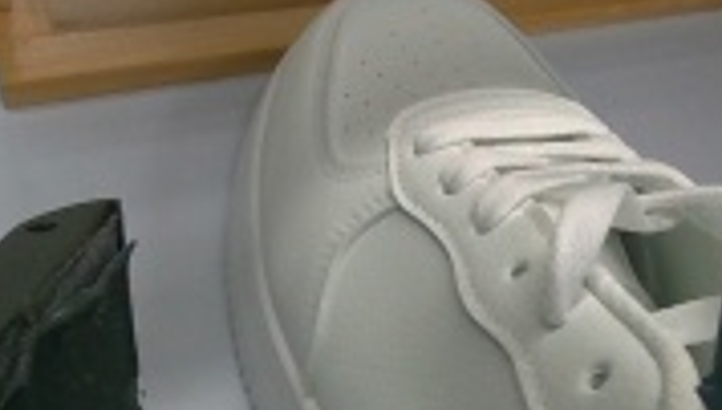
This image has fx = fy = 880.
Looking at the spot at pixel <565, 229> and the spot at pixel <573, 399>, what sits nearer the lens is the spot at pixel <573, 399>.
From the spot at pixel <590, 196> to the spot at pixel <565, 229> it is 1.1cm.
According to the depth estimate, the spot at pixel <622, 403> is 12.2cm from the camera.
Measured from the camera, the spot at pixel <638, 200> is 17.1cm away.
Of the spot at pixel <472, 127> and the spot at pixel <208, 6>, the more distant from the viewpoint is the spot at pixel <208, 6>.
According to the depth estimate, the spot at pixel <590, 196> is 16.2cm from the camera.
